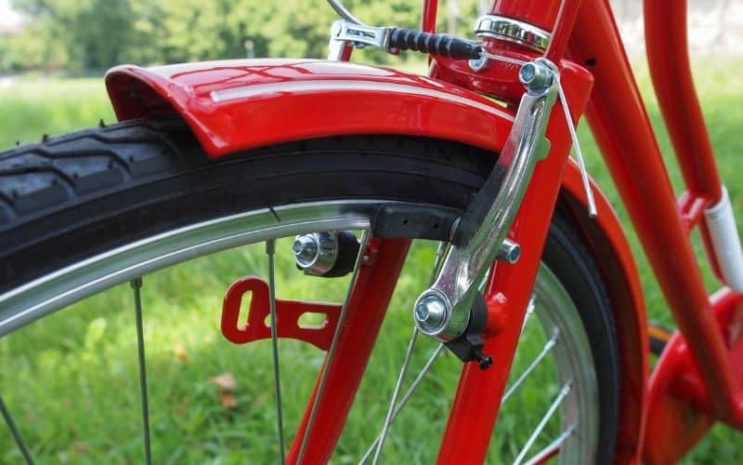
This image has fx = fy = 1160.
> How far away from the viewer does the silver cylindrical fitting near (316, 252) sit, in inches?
Estimated at 21.1 inches.
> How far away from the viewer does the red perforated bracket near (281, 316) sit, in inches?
Estimated at 20.6 inches.
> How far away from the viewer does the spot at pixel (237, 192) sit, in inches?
Estimated at 17.3 inches.
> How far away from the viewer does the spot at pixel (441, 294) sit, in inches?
Estimated at 18.5 inches.
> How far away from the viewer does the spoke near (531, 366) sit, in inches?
Estimated at 23.7 inches.
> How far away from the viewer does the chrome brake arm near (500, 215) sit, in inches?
Estimated at 18.5 inches.
